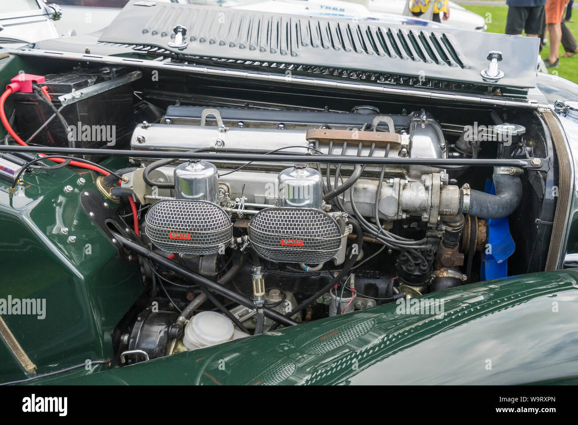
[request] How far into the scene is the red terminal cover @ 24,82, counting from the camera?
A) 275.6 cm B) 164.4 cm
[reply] B
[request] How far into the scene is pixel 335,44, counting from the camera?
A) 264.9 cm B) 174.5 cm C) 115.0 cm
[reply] B
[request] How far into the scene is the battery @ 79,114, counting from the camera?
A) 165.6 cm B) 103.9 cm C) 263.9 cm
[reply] A
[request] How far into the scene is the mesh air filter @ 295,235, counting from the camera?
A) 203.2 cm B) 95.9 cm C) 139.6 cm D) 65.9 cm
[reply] C
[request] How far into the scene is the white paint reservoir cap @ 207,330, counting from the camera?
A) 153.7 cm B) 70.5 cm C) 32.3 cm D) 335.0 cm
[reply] A
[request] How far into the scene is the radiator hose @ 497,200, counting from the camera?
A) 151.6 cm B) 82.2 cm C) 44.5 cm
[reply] A
